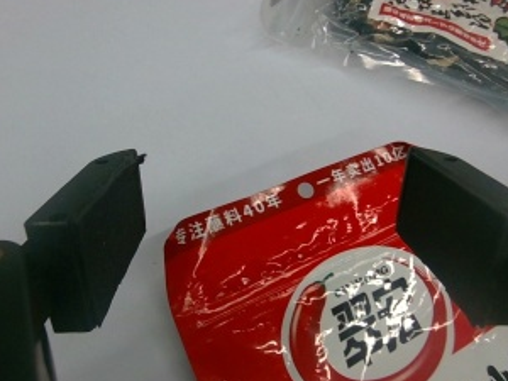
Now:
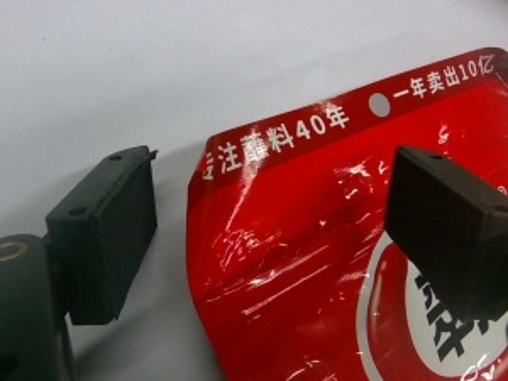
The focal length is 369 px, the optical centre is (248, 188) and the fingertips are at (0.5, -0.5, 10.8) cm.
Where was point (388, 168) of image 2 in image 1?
[312, 233]
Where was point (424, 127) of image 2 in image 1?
[342, 204]
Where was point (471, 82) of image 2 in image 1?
[386, 167]
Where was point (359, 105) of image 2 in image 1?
[290, 192]
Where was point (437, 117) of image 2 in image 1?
[354, 195]
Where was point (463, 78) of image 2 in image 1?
[378, 165]
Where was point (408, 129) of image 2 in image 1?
[329, 206]
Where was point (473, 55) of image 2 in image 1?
[385, 148]
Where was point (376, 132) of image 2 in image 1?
[302, 209]
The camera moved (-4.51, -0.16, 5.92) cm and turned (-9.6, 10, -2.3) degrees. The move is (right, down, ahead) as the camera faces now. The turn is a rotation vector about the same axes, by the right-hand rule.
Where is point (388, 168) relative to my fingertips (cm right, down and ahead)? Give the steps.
In image 1: (312, 233)
Lens distortion: small
Without the rotation = (312, 233) rotated by (9.6, -10, 2.3) degrees = (246, 172)
Shift in x = 246 - 388 = -142 px
Pixels from centre = 246 - 248 = -2 px
Depth = (focal length * move right - pixels from centre * move ahead) / shift = (369 * (-4.51) - (-2) * 5.92) / (-142) = (-1664.19 - (-11.84)) / (-142) = -1652.35 / (-142) = 11.6 cm
Right of the camera = (x - centre x) * depth / focal length = (388 - 248) * 11.6 / 369 = 4.4 cm
Down from the camera = (y - centre y) * depth / focal length = (168 - 188) * 11.6 / 369 = -0.6 cm
From the fingertips = (right, down, depth) - fingertips = (4.4, -0.6, 11.6) - (0.5, -0.5, 10.8) = (3.9, -0.1, 0.8) cm
Between the fingers? maybe
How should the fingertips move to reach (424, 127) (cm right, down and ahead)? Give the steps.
In image 1: (342, 204)
Lens distortion: small
Without the rotation = (342, 204) rotated by (9.6, -10, 2.3) degrees = (276, 145)
Shift in x = 276 - 424 = -148 px
Pixels from centre = 276 - 248 = 28 px
Depth = (focal length * move right - pixels from centre * move ahead) / shift = (369 * (-4.51) - 28 * 5.92) / (-148) = (-1664.19 - 165.76) / (-148) = -1829.95 / (-148) = 12.4 cm
Right of the camera = (x - centre x) * depth / focal length = (424 - 248) * 12.4 / 369 = 5.9 cm
Down from the camera = (y - centre y) * depth / focal length = (127 - 188) * 12.4 / 369 = -2.0 cm
From the fingertips = (right, down, depth) - fingertips = (5.9, -2.0, 12.4) - (0.5, -0.5, 10.8) = (5.4, -1.5, 1.6) cm
Between the fingers? no
